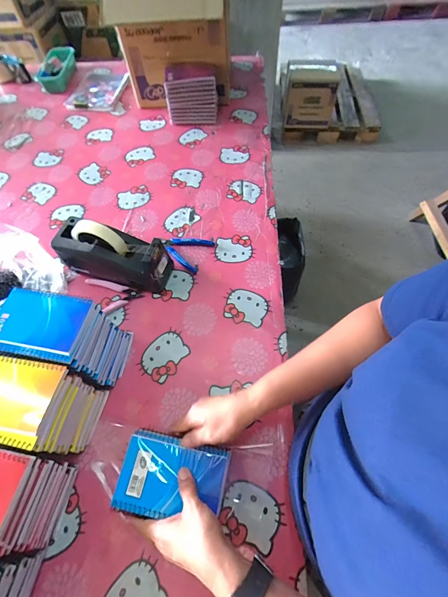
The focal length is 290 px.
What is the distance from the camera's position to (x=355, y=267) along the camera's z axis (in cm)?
159.3

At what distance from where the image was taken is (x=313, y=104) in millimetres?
1852

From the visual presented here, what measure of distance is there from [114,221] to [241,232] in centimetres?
29.8

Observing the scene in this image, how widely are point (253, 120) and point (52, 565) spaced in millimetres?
1044

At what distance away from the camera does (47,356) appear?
38.7 cm

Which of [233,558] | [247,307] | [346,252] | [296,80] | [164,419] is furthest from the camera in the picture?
[296,80]

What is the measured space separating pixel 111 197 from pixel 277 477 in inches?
26.87

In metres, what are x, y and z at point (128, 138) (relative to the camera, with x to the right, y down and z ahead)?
(-0.274, -0.460, 0.846)

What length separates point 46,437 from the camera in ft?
1.184

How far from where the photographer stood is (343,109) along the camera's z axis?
2.144 meters

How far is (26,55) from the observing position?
5.752 feet

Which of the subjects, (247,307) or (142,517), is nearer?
(142,517)

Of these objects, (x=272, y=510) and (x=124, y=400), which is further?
(x=124, y=400)

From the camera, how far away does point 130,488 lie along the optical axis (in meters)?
0.371

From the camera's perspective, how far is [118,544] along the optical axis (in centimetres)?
38.9

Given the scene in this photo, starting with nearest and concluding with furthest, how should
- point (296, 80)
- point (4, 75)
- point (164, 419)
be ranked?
point (164, 419) → point (4, 75) → point (296, 80)

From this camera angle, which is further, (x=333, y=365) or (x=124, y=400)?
(x=124, y=400)

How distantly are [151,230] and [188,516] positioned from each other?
1.744 ft

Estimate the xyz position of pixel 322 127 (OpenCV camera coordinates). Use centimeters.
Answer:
(68.9, -119.7, 205.0)

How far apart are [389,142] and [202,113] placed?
6.631 feet

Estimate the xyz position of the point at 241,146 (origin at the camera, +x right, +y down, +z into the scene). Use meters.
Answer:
(0.048, -0.413, 0.795)

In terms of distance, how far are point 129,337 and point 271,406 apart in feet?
0.945

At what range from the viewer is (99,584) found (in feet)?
1.216
